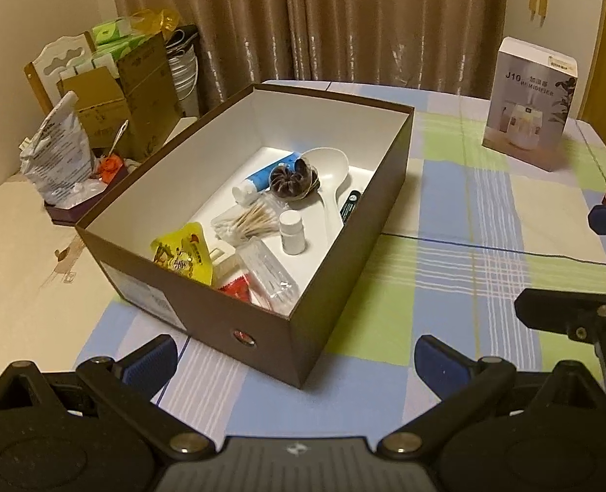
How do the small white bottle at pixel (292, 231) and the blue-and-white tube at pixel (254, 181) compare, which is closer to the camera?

I'd say the small white bottle.

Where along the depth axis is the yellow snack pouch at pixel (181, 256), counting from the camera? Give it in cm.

35.9cm or so.

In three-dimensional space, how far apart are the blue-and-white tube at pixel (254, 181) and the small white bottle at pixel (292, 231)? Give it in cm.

12.6cm

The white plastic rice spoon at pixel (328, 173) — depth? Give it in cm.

It's roughly 50.5cm from the lens.

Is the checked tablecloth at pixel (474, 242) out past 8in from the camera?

yes

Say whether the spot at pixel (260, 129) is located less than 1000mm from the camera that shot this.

yes

